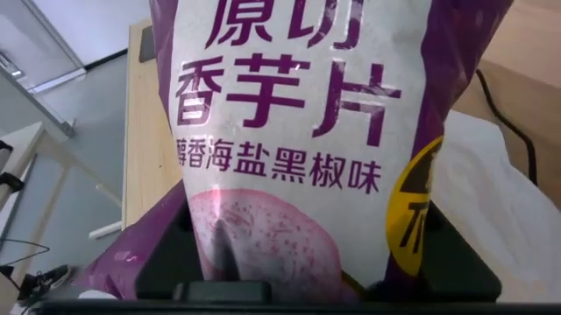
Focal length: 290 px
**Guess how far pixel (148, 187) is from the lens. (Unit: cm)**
37.6 cm.

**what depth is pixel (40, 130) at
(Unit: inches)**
41.9 in.

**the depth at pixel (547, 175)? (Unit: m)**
0.276 m.

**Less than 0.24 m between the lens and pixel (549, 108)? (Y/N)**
N.

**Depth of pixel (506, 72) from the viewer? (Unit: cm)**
36.1 cm.

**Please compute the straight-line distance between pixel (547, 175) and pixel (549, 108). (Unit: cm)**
10.1 cm.

